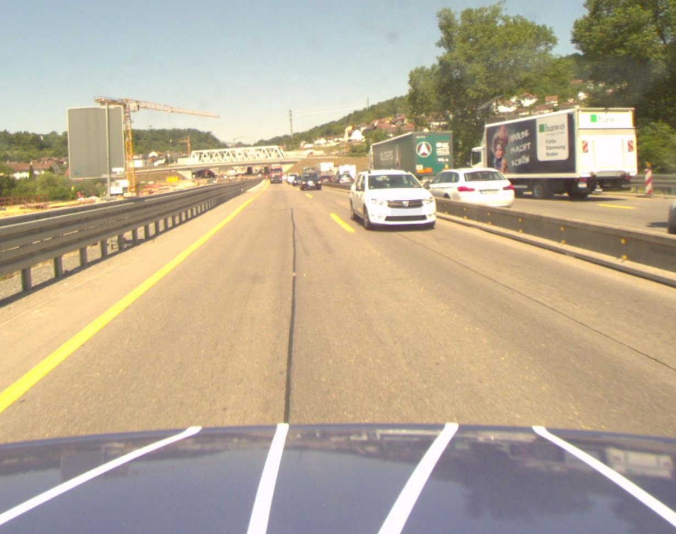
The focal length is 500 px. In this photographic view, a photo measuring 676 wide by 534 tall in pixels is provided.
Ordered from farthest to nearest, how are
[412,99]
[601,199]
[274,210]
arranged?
[412,99]
[601,199]
[274,210]

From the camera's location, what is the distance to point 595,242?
788cm

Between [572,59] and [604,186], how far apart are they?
49.6 meters

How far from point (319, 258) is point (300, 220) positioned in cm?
732

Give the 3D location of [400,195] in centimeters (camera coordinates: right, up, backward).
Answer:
(168, 201, -1392)

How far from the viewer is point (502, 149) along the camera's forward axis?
23900 millimetres

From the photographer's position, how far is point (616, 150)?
1972 centimetres

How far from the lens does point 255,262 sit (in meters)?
9.22

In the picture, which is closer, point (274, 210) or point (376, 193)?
point (376, 193)

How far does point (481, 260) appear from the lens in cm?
923

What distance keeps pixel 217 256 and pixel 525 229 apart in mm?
6034

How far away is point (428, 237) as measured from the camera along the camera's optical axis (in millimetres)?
12037

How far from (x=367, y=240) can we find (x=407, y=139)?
2292 centimetres

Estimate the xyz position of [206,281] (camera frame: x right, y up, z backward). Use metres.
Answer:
(-2.08, -0.22, -7.77)

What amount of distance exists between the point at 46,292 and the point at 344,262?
16.1 ft

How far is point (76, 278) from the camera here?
27.5 ft

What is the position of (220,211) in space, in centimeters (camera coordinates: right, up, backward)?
(-521, 240, -2130)

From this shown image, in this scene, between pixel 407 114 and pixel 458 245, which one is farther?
pixel 407 114

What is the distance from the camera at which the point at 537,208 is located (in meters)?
19.0

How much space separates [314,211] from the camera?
20.0m

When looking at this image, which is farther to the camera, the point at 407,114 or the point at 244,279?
the point at 407,114

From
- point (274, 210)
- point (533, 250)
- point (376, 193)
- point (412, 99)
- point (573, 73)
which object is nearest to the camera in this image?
point (533, 250)

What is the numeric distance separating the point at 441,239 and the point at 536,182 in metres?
12.4
